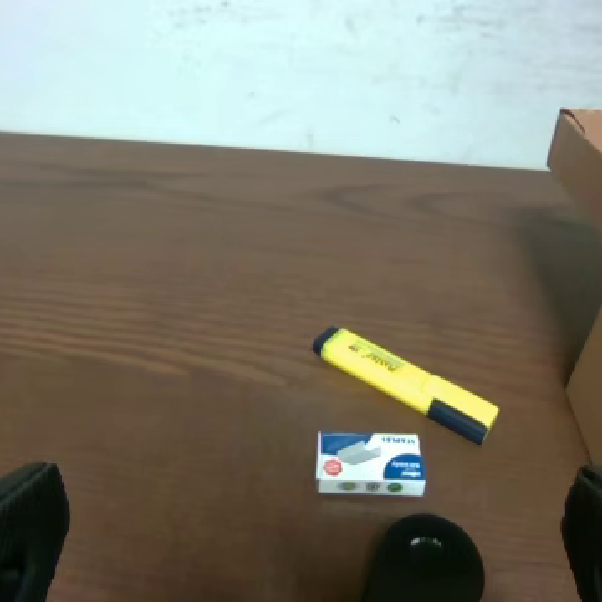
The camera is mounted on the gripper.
so is the yellow highlighter left of the tool tip or what
No

